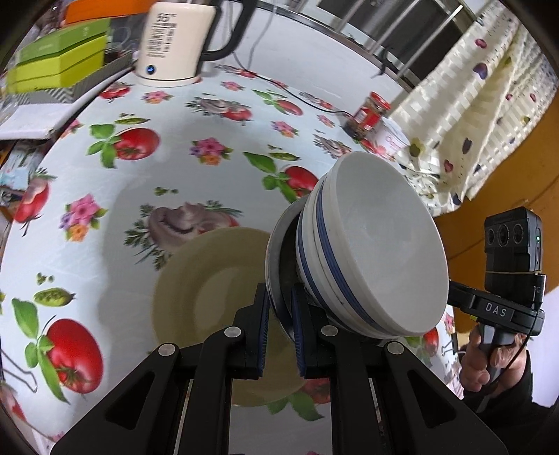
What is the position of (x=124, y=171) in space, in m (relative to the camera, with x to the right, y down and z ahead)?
(-0.176, -0.073, 0.192)

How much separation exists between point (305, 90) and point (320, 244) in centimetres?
72.4

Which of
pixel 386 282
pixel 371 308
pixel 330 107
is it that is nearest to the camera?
pixel 371 308

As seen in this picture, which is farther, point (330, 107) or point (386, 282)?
point (330, 107)

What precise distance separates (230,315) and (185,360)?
0.10 m

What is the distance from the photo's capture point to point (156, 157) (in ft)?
0.72

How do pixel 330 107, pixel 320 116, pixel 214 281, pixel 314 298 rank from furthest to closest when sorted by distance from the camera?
pixel 330 107 > pixel 320 116 > pixel 214 281 > pixel 314 298

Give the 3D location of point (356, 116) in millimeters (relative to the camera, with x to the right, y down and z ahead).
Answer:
(199, -299, 458)

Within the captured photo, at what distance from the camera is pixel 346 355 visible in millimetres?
62

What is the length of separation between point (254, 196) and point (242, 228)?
8.1 cm

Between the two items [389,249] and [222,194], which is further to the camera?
[222,194]

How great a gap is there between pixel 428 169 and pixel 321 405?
2.646 feet

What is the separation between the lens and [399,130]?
0.53 meters

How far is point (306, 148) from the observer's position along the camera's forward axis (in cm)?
36.3

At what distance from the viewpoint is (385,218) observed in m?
0.14

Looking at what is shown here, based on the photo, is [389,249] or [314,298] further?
[389,249]

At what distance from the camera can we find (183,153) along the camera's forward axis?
0.24m

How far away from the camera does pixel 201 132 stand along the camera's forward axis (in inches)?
10.68

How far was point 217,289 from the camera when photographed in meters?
0.17

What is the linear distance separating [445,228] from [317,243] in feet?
3.98

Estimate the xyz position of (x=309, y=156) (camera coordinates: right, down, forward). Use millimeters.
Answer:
(54, -136, 353)

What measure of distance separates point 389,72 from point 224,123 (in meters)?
0.66

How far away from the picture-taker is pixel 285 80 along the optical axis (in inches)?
22.80
